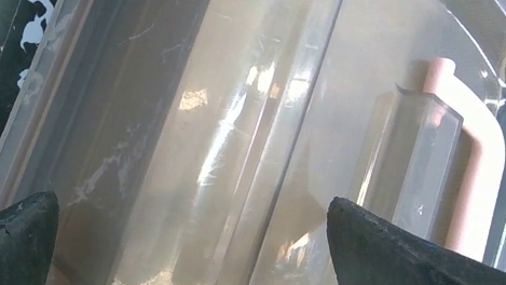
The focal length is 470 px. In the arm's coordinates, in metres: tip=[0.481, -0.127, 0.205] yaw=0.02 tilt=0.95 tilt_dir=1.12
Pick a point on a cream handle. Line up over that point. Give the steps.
Cream handle: at (483, 167)
Going straight down, the gripper lands at: (191, 205)
Offset right in the image ≈ 0.118 m
Offset up in the image ≈ 0.010 m
Image right, in the arm's axes = (cos(yaw), sin(yaw)) = (cos(0.02), sin(0.02)) = (1.000, 0.020)
Image up, in the arm's axes = (-sin(yaw), cos(yaw)) = (-0.020, 1.000)
Move = offset right · image right + offset up · image up = 0.118 · (1.000, 0.020) + 0.010 · (-0.020, 1.000) = (0.118, 0.012) m
New position = tip + move = (0.481, -0.127) + (0.118, 0.012) = (0.599, -0.115) m
Length of the move = √(0.118² + 0.012²) = 0.119 m
Lined up before the move (within 0.02 m)? 0.119 ≥ 0.02, so no
